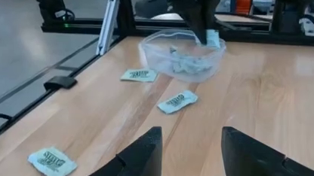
Looking at this frame, how far are the fingertips from the tub at pixel 181,56, in inches? Tell me briefly.
Answer: About 11.3 inches straight-line.
